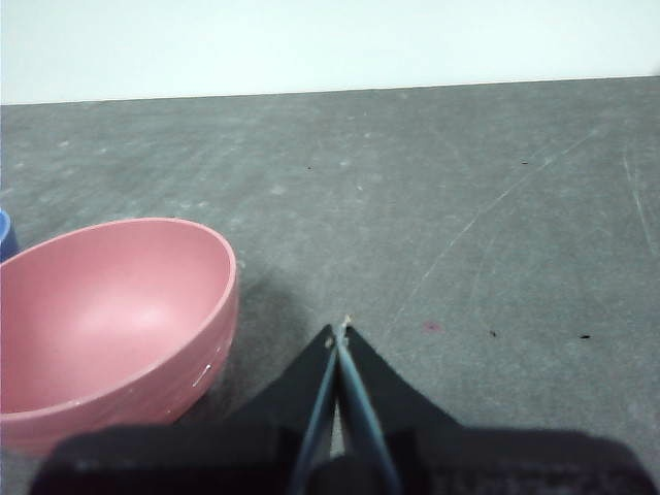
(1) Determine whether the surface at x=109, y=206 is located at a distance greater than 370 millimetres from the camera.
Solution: Yes.
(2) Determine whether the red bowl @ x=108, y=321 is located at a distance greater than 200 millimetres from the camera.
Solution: Yes.
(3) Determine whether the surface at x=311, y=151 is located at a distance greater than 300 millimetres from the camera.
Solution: Yes.
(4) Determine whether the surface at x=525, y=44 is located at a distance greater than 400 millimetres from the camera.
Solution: Yes.
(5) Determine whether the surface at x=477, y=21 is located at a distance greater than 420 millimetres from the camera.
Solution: Yes.
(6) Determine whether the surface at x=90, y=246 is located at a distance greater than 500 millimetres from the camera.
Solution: No.
